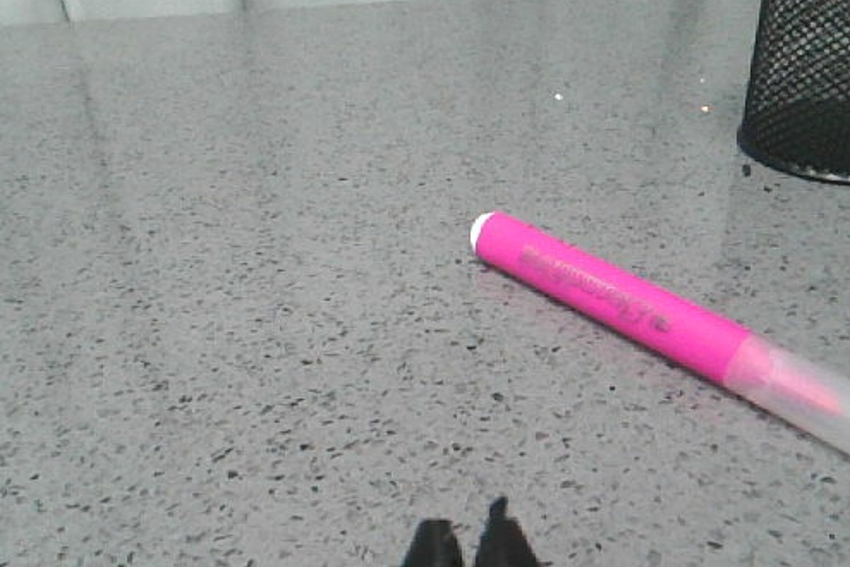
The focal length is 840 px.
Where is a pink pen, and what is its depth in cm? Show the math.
Position in the image: (672, 327)
Edge pixels: (664, 356), (692, 301)
Size in the image = √((692 − 664)² + (356 − 301)²) = 62 px
True size ≈ 1.6 cm
Distance from the camera = focal length × true size ÷ size in the image = 840 × 1.6 ÷ 62 = 21.7 cm
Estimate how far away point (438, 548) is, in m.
0.101
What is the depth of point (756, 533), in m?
0.168
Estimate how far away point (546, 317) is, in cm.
23.4
